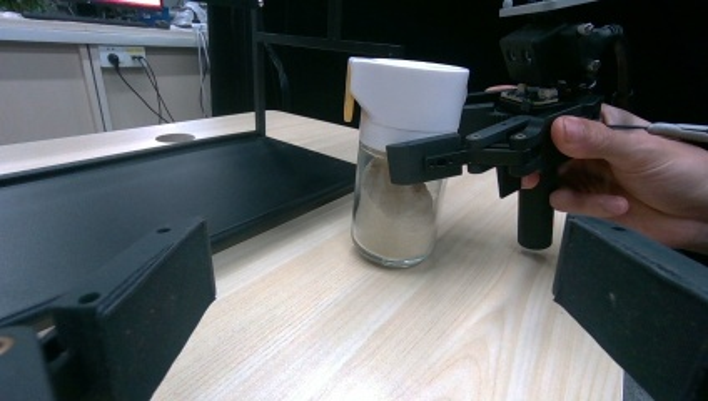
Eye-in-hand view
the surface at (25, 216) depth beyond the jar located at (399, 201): 0.042 m.
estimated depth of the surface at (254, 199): 0.322 m.
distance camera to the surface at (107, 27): 1.430 m.
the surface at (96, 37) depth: 1.323 m.
